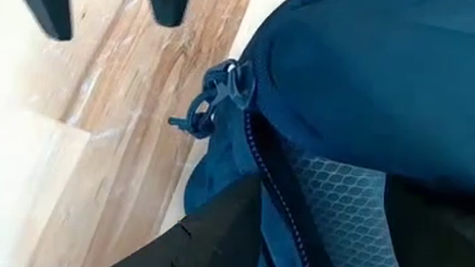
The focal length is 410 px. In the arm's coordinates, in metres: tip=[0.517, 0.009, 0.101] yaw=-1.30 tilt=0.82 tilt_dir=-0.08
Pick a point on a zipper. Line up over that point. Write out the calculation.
Zipper: pixel (248, 117)
Going straight down, the gripper lands at: (330, 190)
Error right in the picture ≈ -0.021 m
Error up in the picture ≈ 0.020 m
Picture right, in the arm's axes = (cos(yaw), sin(yaw)) = (cos(-1.30), sin(-1.30)) = (0.267, -0.964)
Picture up, in the arm's axes = (-sin(yaw), cos(yaw)) = (0.964, 0.267)
Move = error right * picture right + error up * picture up = -0.021 * (0.267, -0.964) + 0.020 * (0.964, 0.267) = (0.014, 0.026) m
New position = tip + move = (0.517, 0.009) + (0.014, 0.026) = (0.531, 0.035) m
Distance to move = sqrt(0.014^2 + 0.026^2) = 0.030 m
Lined up before moving (within 0.02 m)? 0.030 >= 0.02, so no
